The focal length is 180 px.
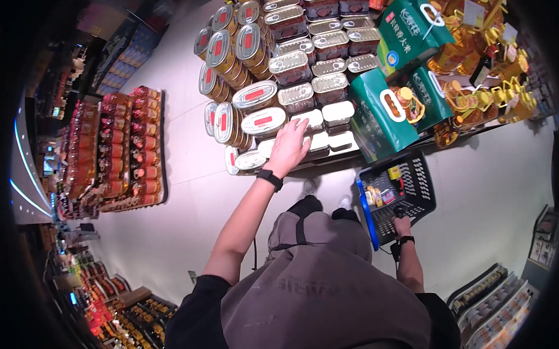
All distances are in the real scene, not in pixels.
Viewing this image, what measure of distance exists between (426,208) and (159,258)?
3066 millimetres

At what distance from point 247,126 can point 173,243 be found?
2096 millimetres

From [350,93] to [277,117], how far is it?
0.240 metres

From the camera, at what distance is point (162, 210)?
1891 millimetres

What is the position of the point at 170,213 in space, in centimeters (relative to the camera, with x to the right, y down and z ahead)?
(-130.7, 47.3, 186.3)

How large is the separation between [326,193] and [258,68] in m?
1.125

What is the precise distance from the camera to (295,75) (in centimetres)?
45.0

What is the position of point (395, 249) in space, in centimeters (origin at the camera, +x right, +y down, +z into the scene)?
(40.8, 27.2, 51.1)

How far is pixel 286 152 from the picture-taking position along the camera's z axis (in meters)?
0.441

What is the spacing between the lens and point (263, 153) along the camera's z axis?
24.68 inches

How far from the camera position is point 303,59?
0.373 meters

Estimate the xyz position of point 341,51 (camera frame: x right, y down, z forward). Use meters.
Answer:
(0.170, -0.347, 0.402)

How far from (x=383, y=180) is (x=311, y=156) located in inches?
32.01

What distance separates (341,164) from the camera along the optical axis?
1353mm

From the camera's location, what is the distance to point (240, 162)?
0.745m

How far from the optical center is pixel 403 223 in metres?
0.556

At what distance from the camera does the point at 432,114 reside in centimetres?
38.9

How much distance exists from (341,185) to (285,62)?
113.4 cm
